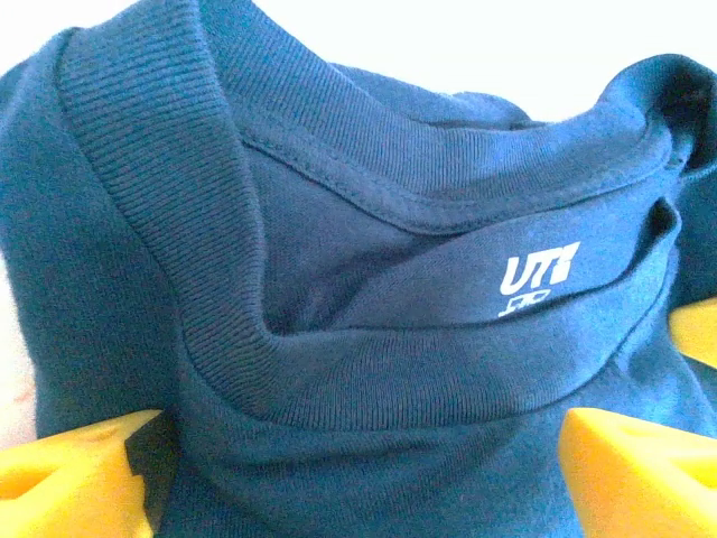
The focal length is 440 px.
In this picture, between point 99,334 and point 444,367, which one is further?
point 444,367

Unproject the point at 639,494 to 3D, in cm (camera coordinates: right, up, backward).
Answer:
(4.4, -3.6, -6.8)

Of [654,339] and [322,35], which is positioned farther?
[654,339]

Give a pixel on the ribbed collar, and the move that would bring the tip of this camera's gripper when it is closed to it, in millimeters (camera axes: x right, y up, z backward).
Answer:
(370,371), offset (1, 12, -3)

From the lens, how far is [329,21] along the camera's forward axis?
0.115 metres

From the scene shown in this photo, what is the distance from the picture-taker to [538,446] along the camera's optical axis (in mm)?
107

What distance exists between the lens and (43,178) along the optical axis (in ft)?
0.238

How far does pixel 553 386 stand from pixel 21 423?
119 mm

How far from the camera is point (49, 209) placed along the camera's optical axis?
7.3cm

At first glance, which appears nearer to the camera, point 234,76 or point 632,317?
point 234,76

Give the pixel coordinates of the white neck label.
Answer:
(538, 275)

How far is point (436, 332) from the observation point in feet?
0.341

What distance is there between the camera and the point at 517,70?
15.1 cm

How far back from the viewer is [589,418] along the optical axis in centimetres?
8.4

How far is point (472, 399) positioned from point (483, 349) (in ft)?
0.041

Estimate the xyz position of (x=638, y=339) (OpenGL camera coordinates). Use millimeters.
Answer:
(89, -22, -139)

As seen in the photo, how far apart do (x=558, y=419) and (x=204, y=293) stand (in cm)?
9.2

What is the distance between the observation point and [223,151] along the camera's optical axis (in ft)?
0.244
